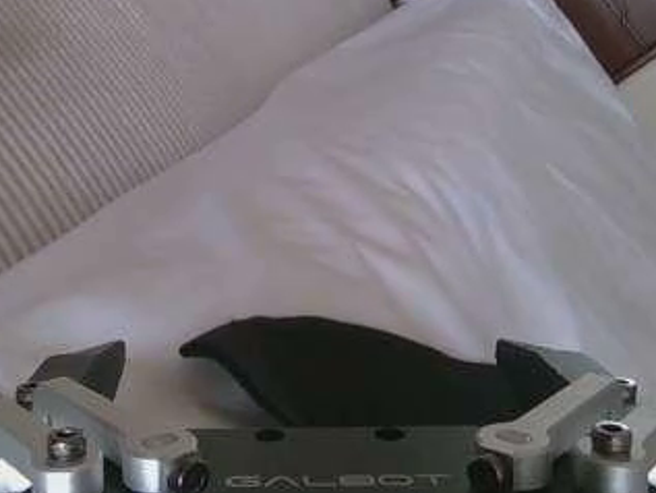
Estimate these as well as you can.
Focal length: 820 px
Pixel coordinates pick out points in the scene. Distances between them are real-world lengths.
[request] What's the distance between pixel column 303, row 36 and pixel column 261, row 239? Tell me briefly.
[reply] roughly 26.2 inches
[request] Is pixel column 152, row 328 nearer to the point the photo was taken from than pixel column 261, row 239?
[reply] Yes.
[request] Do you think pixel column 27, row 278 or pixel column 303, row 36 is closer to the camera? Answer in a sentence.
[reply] The nearer one is pixel column 27, row 278.
